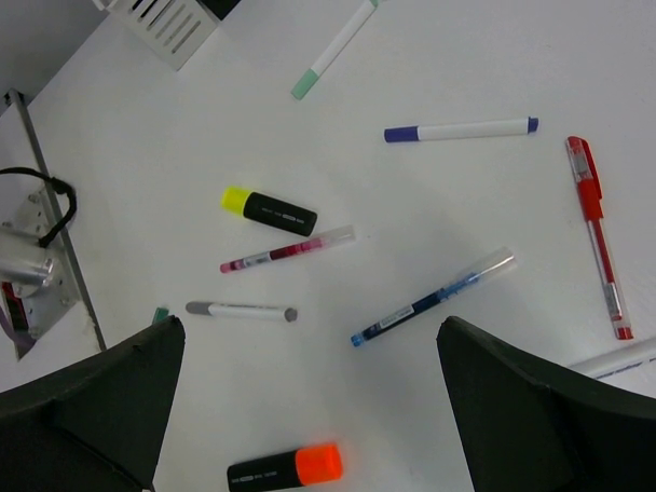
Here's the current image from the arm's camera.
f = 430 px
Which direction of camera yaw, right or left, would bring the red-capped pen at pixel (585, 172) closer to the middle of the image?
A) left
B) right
B

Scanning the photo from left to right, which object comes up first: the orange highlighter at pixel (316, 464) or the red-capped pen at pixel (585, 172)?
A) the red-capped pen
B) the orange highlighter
B

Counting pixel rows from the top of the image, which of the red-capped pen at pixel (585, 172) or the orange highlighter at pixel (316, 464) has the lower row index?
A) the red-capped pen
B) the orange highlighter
A

